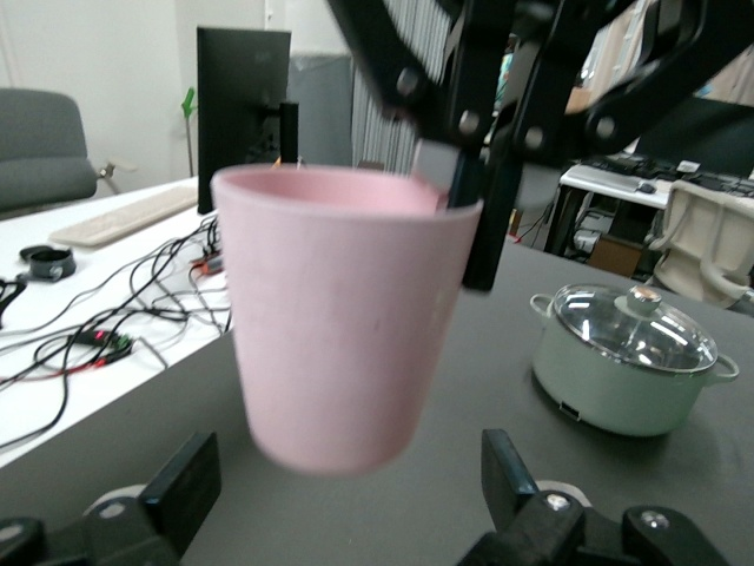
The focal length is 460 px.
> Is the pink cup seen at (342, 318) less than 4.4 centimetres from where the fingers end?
no
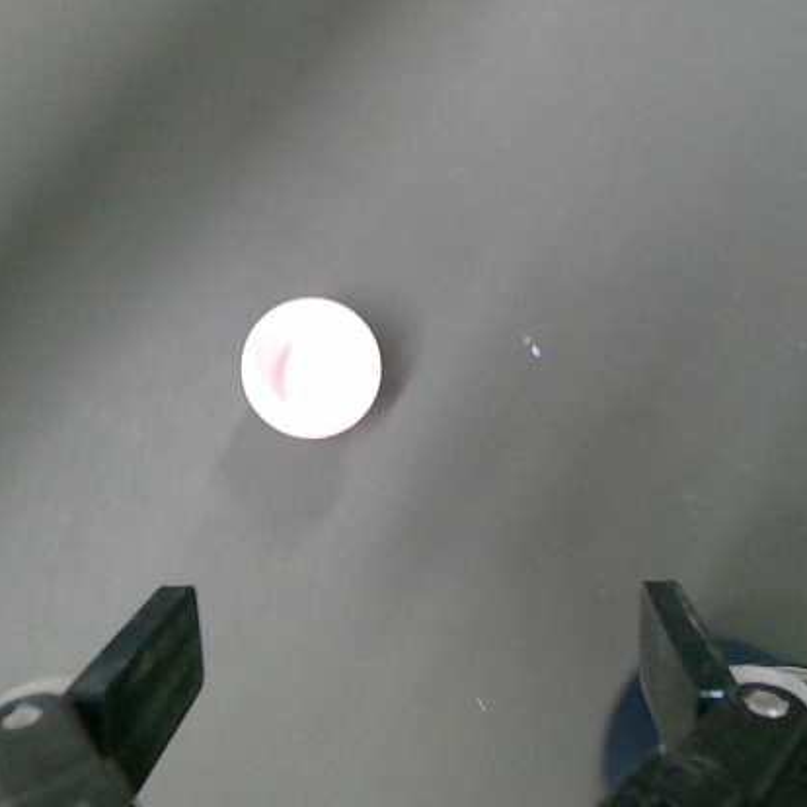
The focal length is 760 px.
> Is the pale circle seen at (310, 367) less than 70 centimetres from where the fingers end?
yes
